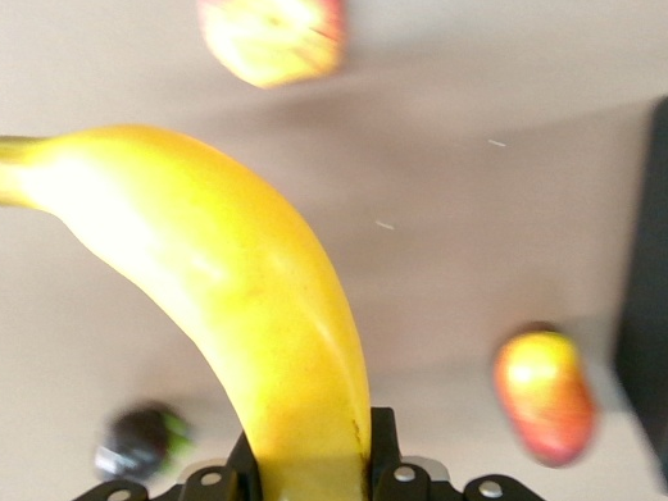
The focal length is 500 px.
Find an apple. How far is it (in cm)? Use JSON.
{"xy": [271, 5], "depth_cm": 22.4}
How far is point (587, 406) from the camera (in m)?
0.348
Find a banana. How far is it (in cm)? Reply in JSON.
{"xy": [168, 210], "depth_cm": 10.1}
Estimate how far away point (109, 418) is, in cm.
42.8
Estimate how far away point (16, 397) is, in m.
0.419
